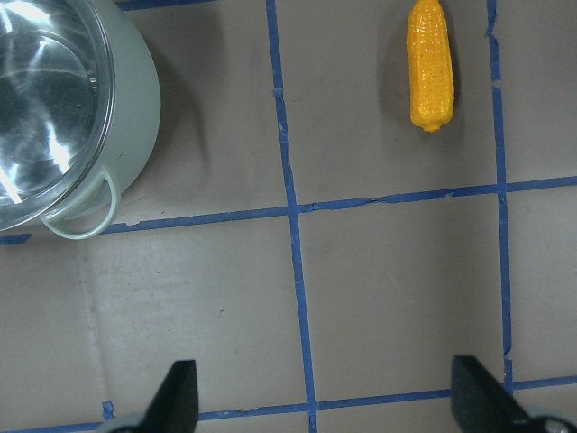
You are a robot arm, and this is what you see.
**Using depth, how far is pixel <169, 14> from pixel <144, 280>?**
29.3 cm

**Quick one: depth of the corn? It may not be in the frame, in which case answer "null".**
41.3 cm

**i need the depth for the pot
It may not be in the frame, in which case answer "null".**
36.1 cm

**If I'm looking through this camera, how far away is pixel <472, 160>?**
46.3 cm

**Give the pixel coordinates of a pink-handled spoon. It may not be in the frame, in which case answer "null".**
null

